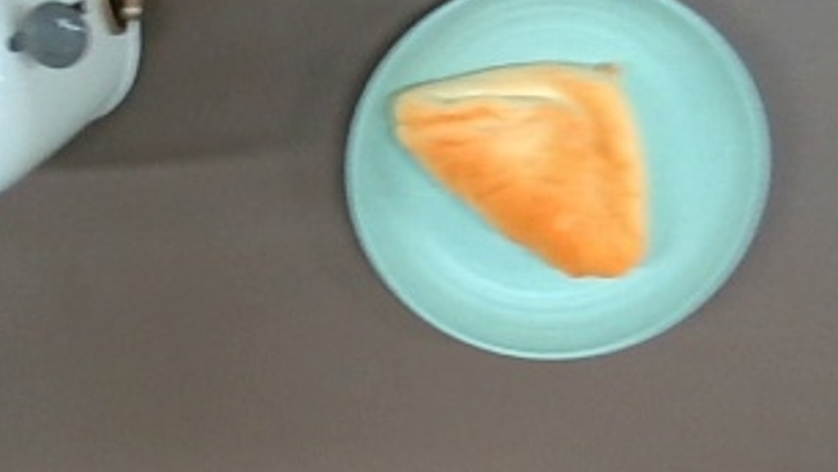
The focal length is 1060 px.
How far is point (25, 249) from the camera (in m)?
0.580
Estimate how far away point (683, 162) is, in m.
0.517
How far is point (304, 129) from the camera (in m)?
0.538
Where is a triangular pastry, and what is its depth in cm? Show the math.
Location: (533, 143)
Opposite edges: (439, 179), (646, 165)
Size in pixels = sqrt((646 - 439)^2 + (179 - 165)^2) = 207 px
Real size ≈ 10.1 cm
Depth = focal length * real size / size in pixels = 1060 * 10.1 / 207 = 51.7 cm
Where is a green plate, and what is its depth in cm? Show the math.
Location: (449, 266)
Opposite edges: (345, 165), (768, 165)
Size in pixels = 768 - 345 = 423 px
Real size ≈ 20.5 cm
Depth = focal length * real size / size in pixels = 1060 * 20.5 / 423 = 51.4 cm
